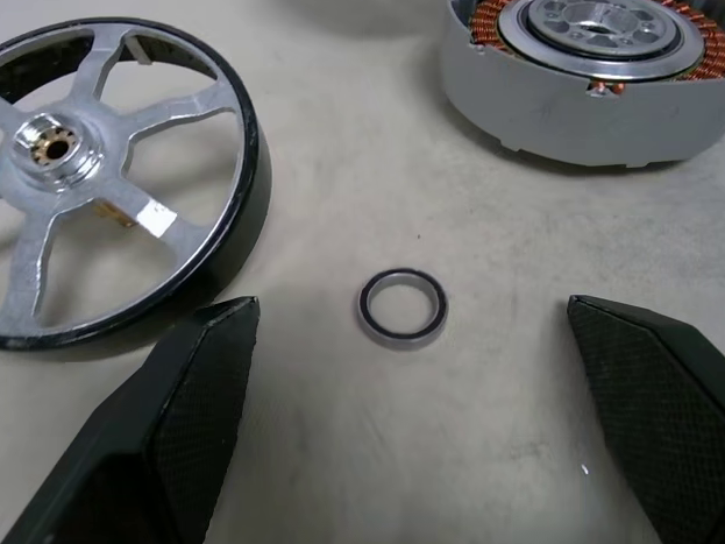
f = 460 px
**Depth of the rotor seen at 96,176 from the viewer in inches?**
4

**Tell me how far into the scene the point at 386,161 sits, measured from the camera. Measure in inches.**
5

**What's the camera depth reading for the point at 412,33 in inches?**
7

